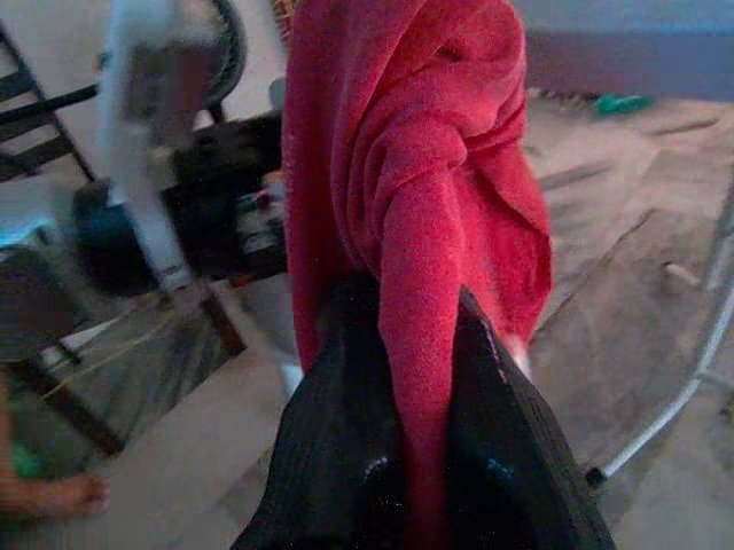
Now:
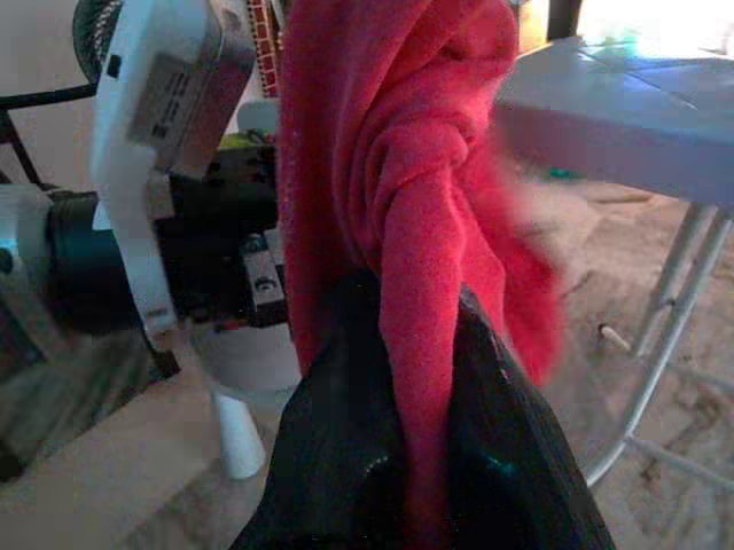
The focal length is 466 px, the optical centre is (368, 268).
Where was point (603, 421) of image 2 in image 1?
[673, 359]
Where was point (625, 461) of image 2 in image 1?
[700, 398]
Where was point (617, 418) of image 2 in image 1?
[688, 355]
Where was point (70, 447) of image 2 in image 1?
[160, 423]
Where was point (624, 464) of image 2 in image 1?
[699, 402]
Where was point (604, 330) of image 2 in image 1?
[670, 267]
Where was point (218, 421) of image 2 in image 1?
[286, 389]
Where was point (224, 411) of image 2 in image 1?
[290, 380]
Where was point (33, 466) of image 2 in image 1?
[130, 443]
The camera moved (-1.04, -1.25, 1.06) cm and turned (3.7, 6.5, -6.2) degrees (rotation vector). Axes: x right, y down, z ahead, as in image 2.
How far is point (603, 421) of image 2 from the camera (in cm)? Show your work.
Same point in image 1: (673, 359)
Lens distortion: small
Without the rotation = (673, 359) rotated by (-3.7, -6.5, 6.2) degrees = (594, 412)
Disparity in x = 594 - 603 = -9 px, too small to triangulate
Depth: about 94.4 cm
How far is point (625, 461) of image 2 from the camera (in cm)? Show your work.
Same point in image 1: (700, 398)
Lens distortion: small
Without the rotation = (700, 398) rotated by (-3.7, -6.5, 6.2) degrees = (616, 452)
Disparity in x = 616 - 625 = -9 px, too small to triangulate
Depth: about 87.8 cm
